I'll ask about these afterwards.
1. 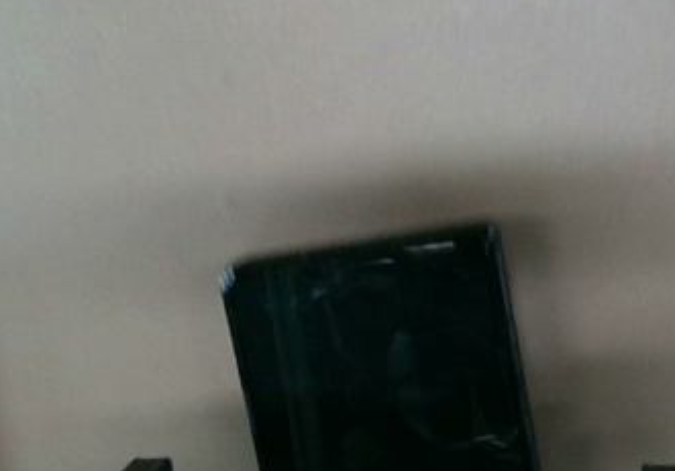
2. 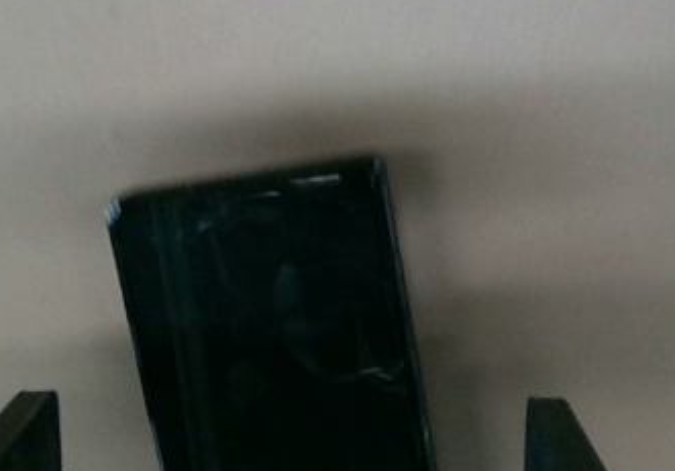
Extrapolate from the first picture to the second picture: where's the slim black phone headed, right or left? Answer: Left
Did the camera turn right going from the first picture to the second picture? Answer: Yes
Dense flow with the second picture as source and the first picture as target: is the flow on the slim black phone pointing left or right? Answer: Right
